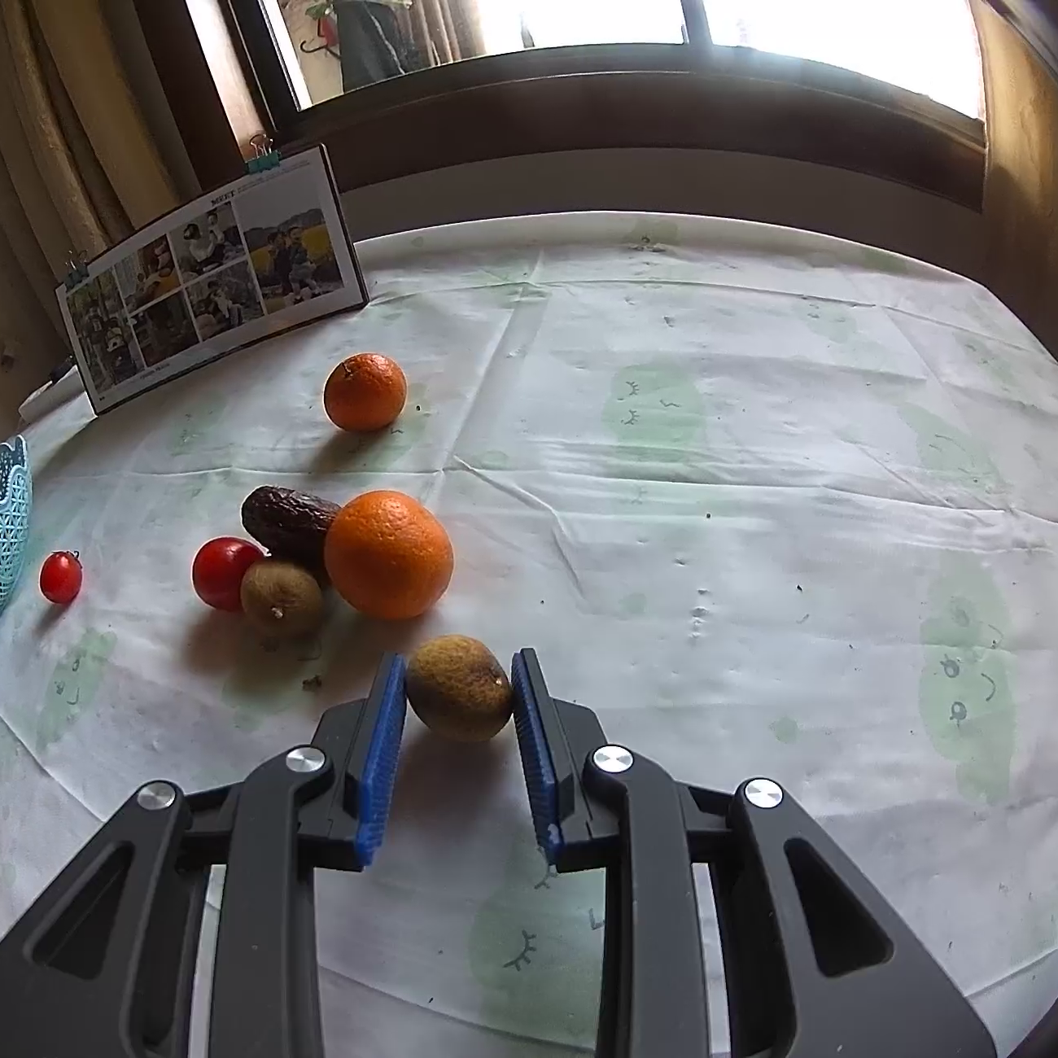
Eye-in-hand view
If the orange at (388, 556) were turned to face toward the small red tomato at (220, 563), which way would it face in the image, left or right?
Left
If the photo were rotated 180 degrees, would the small red tomato at (220, 563) be to the right or left of the round brownish-green kiwi-like fruit at (456, 684)?
Right
